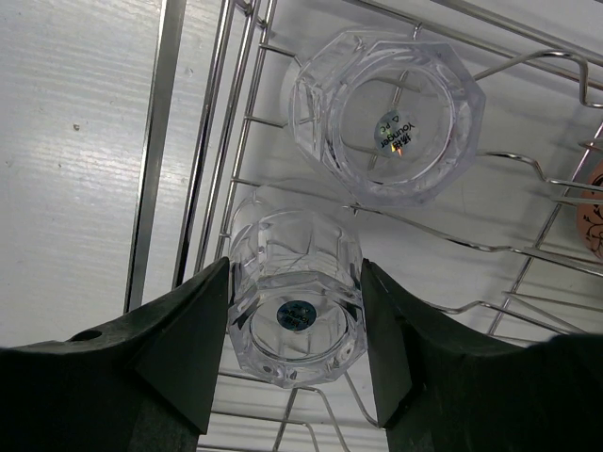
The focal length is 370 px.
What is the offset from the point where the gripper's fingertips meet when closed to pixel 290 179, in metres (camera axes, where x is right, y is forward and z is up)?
(-0.005, 0.055, 0.043)

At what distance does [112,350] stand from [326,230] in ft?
0.315

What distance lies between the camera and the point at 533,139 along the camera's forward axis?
0.210 meters

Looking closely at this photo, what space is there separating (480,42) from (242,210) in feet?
0.496

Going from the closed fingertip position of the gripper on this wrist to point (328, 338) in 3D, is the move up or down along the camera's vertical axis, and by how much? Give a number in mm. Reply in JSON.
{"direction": "down", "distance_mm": 21}

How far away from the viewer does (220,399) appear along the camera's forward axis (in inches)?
10.27

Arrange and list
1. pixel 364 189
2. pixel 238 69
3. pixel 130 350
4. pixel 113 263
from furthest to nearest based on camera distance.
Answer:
pixel 113 263, pixel 238 69, pixel 364 189, pixel 130 350

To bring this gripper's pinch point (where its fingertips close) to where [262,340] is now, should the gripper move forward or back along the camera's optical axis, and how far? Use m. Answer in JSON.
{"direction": "back", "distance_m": 0.022}

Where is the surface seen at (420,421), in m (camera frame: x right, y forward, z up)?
(0.021, 0.069, -0.037)

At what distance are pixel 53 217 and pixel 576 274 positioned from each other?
0.328 meters

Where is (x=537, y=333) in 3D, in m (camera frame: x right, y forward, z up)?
(0.167, 0.268, -0.080)

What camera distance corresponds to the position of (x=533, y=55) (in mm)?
192

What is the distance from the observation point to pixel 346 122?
0.337 ft

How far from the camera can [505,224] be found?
9.05 inches

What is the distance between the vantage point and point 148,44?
0.173 meters

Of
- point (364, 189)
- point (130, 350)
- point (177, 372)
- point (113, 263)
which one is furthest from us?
point (113, 263)

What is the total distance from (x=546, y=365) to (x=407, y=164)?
78 millimetres

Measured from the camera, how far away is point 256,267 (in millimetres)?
128

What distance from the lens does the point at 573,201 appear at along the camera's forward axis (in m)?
0.204

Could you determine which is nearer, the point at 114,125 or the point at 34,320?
the point at 114,125

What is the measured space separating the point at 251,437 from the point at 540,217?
0.844 feet

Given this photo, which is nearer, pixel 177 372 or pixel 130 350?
pixel 130 350

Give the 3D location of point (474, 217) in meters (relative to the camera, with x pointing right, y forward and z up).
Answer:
(0.101, 0.226, 0.004)

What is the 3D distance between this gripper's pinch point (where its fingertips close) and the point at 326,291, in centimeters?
3.1

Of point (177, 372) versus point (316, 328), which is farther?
point (316, 328)

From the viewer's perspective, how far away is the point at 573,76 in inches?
7.81

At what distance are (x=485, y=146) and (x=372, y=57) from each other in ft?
0.464
